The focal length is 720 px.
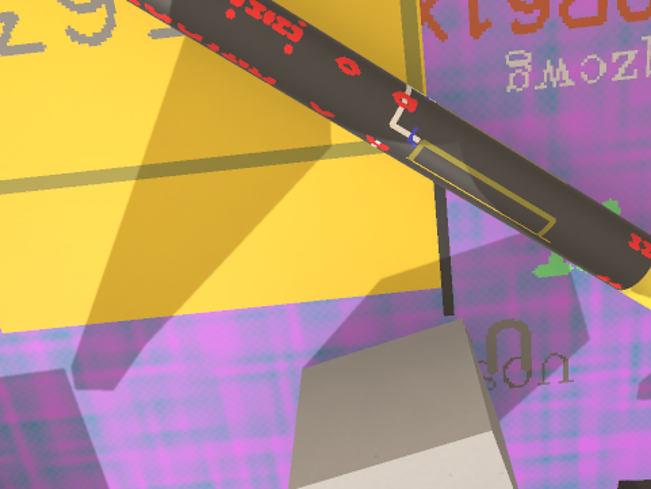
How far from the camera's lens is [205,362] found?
132 mm

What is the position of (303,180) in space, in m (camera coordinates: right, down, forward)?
(-0.003, -0.010, 0.117)

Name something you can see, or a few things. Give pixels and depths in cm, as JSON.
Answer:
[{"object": "pen", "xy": [353, 94], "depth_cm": 10.0}, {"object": "block", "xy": [403, 449], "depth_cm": 10.3}]

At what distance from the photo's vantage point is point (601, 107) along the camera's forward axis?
110 mm

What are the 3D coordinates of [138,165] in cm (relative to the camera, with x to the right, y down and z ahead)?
(-3.0, -1.3, 11.7)

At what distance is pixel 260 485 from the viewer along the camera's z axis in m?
0.144

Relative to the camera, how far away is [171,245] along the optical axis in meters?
0.123

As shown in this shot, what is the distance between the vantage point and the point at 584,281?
12.3 cm

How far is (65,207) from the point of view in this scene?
4.75 inches

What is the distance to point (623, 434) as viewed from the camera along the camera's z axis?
0.136 metres

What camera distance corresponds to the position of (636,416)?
0.134 meters
